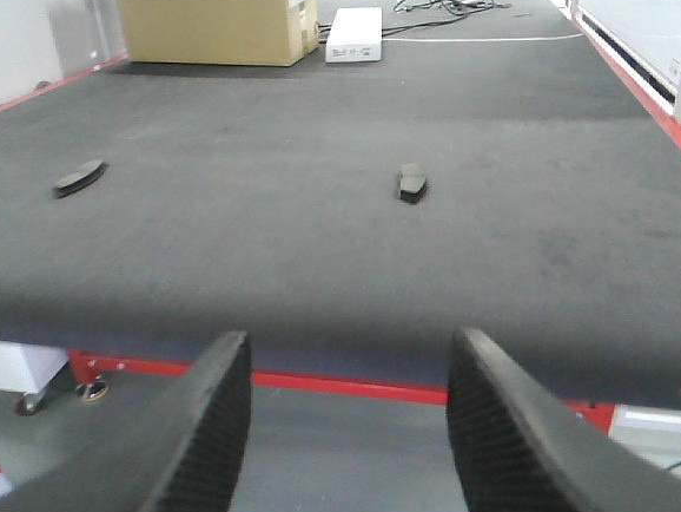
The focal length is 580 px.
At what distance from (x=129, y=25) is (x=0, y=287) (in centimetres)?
107.3

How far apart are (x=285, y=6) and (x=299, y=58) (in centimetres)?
14.9

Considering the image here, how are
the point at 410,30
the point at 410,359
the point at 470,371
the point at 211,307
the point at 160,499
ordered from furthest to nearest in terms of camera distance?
the point at 410,30 > the point at 211,307 > the point at 410,359 > the point at 470,371 > the point at 160,499

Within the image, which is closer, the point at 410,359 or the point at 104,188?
the point at 410,359

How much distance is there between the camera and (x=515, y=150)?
72.1 cm

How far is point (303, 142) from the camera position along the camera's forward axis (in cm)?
82.3

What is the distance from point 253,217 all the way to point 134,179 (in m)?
0.280

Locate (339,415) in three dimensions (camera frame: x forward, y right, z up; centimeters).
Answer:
(136.1, -0.1, -36.7)

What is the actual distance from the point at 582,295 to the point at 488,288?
0.346 ft

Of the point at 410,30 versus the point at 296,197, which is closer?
the point at 296,197

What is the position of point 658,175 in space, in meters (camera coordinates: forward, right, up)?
(0.815, 0.447, 0.114)

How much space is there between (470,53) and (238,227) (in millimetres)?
1061

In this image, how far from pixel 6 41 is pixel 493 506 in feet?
4.957

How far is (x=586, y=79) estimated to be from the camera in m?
0.951

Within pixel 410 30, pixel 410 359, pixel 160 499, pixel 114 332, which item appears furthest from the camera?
pixel 410 30

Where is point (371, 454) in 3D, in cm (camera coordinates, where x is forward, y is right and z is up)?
(127.1, 6.7, -42.4)

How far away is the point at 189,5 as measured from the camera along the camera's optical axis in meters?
1.437

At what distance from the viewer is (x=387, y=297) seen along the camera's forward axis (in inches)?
22.07

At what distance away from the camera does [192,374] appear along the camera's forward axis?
0.308ft

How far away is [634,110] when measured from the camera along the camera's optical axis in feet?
2.631

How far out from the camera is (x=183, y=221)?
0.743 m

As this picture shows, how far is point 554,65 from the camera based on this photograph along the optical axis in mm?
1329

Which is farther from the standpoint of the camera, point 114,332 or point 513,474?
point 114,332
